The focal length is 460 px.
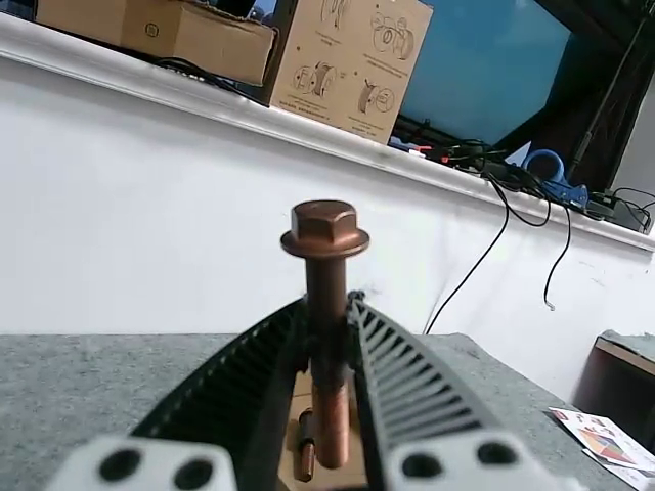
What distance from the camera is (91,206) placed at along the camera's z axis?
432mm

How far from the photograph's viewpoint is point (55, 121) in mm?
396

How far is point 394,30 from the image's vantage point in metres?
0.517

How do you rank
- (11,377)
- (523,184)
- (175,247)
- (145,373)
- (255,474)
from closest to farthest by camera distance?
(255,474) < (11,377) < (145,373) < (175,247) < (523,184)

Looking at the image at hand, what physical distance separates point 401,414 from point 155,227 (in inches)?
17.04

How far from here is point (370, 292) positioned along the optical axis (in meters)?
0.655

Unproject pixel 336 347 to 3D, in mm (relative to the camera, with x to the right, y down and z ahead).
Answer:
(2, 27, 122)

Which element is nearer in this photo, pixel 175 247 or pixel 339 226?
pixel 339 226

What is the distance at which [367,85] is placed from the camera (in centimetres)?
52.4

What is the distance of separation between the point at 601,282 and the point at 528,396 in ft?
1.249

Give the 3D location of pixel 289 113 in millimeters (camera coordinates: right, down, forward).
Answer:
(-42, -139, 483)

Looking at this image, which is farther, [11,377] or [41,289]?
[41,289]

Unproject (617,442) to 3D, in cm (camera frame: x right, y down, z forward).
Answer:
(36.1, 24.6, 57.6)

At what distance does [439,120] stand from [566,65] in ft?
1.133

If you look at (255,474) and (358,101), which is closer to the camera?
(255,474)

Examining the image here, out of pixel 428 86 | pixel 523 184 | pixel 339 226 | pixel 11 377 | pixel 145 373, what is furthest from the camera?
pixel 428 86

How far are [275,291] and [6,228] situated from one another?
28.4 cm

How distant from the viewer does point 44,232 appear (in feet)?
1.369

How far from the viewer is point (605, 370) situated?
1021mm

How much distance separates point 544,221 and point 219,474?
2.536ft

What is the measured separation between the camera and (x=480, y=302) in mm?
764

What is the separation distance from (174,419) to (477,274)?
705 mm

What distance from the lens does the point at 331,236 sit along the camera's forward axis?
0.114 metres
